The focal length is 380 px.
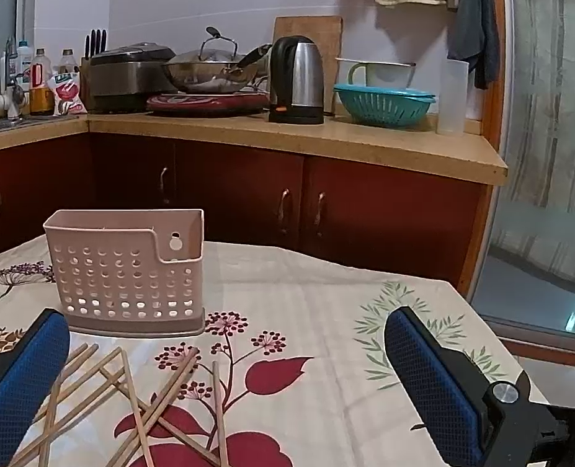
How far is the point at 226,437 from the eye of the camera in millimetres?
319

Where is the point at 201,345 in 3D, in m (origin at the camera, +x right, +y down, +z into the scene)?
(-0.100, 0.137, 0.442)

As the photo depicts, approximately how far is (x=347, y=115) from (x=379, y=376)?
0.942m

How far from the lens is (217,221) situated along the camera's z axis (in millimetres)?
950

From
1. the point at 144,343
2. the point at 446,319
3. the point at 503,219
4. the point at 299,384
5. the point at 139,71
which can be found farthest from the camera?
the point at 503,219

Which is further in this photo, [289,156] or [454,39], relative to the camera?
[454,39]

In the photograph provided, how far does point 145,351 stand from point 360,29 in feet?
3.934

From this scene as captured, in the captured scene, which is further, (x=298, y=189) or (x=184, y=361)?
(x=298, y=189)

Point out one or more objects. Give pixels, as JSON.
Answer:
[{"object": "sliding glass door", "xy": [568, 103]}]

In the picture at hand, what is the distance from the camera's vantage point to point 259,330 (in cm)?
48.2

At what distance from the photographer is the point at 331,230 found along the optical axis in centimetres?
83.8

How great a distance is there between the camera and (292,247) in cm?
88.0

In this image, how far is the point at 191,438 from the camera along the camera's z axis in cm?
31.2

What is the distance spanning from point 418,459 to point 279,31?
1.348 m

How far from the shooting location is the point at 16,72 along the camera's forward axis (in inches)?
44.02

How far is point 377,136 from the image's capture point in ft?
2.726

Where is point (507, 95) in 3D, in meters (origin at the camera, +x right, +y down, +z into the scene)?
(0.731, -0.422, 1.035)

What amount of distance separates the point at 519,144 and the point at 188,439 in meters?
1.475
